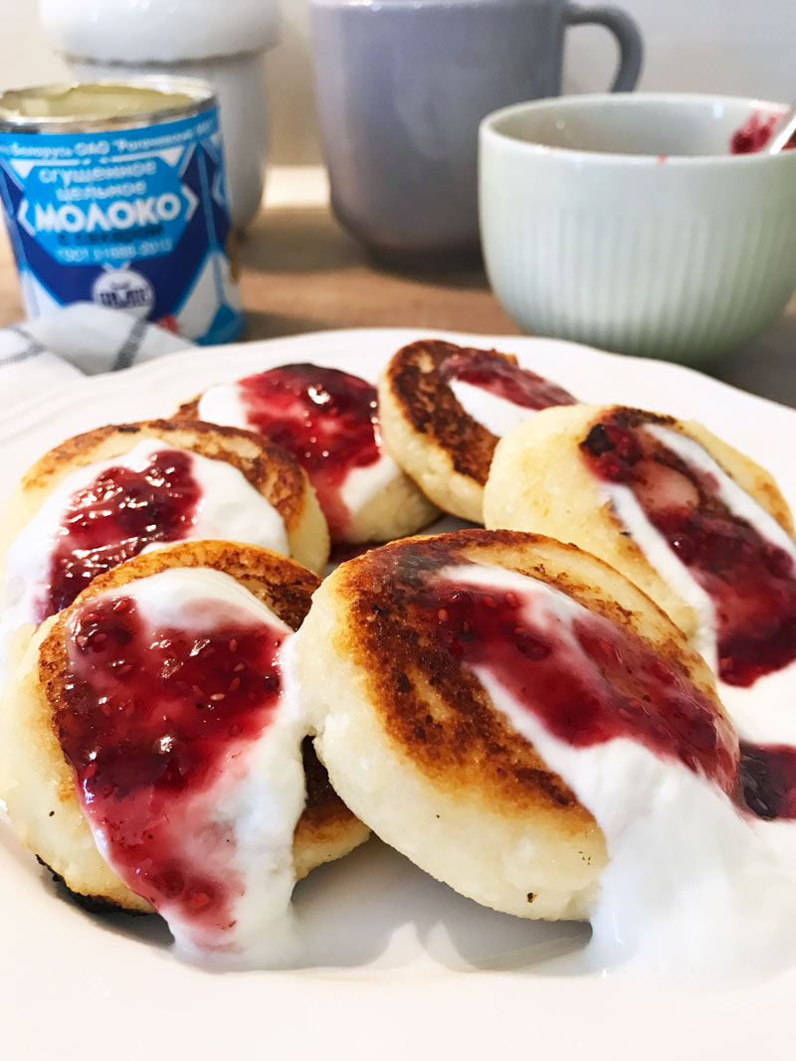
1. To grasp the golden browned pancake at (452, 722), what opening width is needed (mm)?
Probably around 68 mm.
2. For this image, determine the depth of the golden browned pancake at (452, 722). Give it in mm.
Somewhere near 241 mm.
